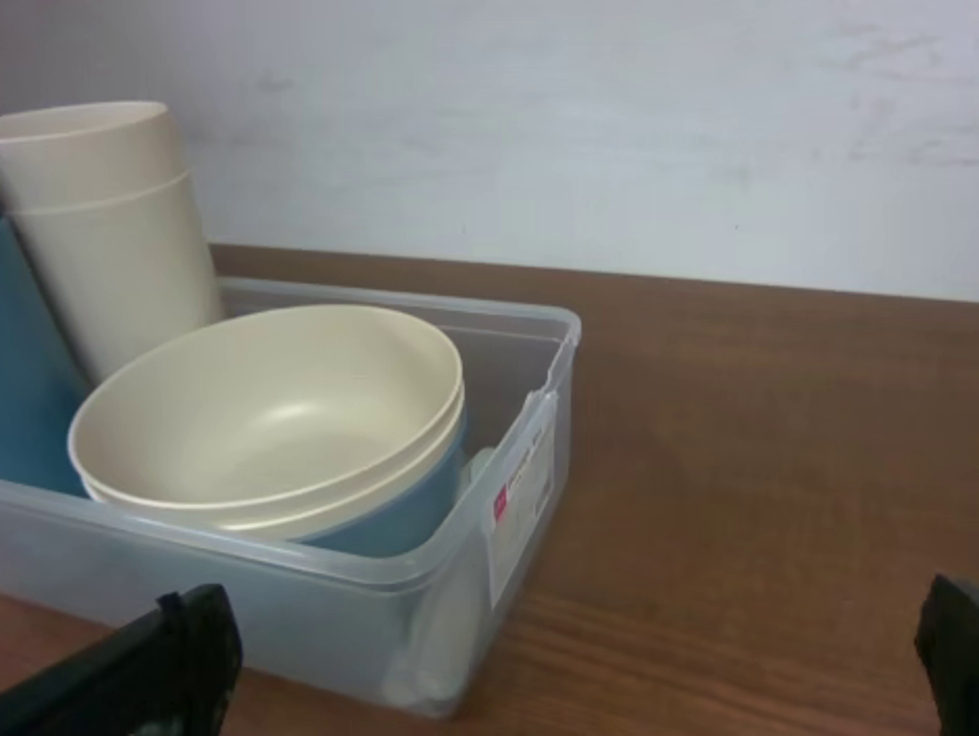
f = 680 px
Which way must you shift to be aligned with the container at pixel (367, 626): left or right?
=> From what I can see, left.
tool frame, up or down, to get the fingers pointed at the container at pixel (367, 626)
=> It's down in the gripper's frame.
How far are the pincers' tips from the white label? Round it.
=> 7 inches from the fingertips.
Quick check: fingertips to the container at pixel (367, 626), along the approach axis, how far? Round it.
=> That'd be 4 inches.
